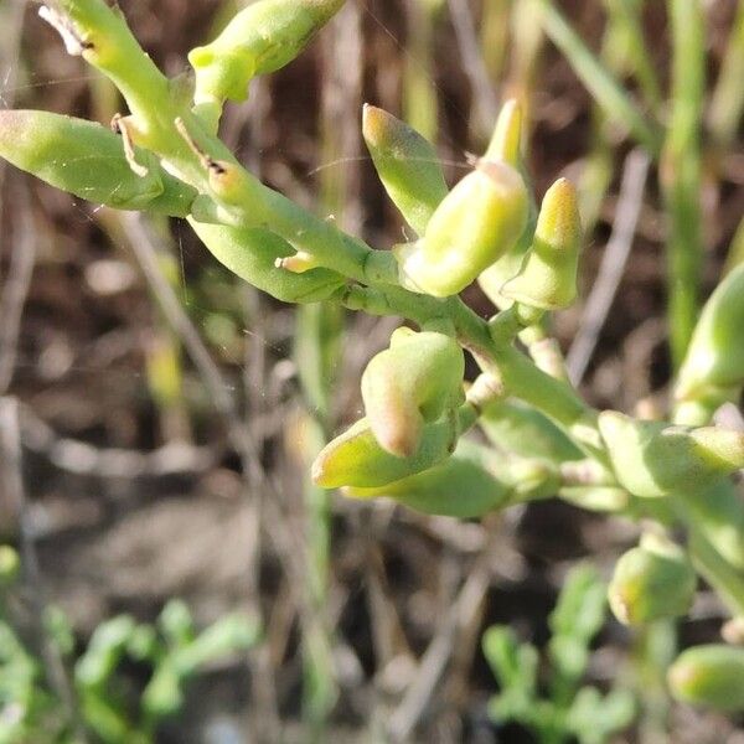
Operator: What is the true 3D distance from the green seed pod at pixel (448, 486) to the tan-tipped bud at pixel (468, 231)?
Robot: 4.0 cm.
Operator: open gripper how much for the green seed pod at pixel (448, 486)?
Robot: 0.7 cm.
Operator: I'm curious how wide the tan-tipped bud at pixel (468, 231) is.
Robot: 0.6 cm.
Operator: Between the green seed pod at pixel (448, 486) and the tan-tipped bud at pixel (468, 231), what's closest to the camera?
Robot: The tan-tipped bud.
